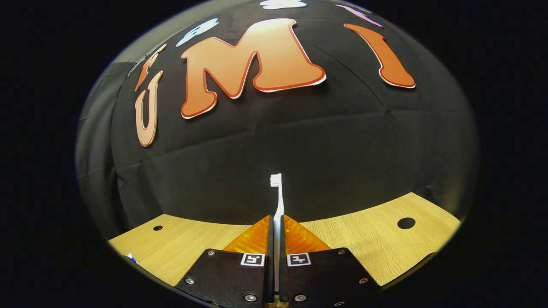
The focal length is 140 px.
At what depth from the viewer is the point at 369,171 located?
0.268 metres

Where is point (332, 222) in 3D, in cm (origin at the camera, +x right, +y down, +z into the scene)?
(16.0, 20.5, 32.0)

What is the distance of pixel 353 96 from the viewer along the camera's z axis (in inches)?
8.78

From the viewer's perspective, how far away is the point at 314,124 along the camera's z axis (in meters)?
0.255

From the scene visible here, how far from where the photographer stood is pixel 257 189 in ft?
1.042

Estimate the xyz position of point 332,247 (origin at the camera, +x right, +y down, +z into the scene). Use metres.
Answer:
(0.127, 0.228, 0.221)

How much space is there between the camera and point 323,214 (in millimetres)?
324

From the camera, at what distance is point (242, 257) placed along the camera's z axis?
6.1 centimetres

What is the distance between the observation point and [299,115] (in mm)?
253

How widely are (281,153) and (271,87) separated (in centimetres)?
15.7

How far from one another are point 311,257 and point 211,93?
350 millimetres

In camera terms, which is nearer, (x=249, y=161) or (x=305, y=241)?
(x=305, y=241)

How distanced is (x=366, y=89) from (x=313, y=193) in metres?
0.301

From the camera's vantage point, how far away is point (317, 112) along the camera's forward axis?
0.247 metres

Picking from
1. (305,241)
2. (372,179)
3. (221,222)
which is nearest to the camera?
(305,241)

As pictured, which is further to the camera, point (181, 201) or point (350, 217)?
point (181, 201)

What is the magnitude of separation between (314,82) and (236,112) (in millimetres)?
176
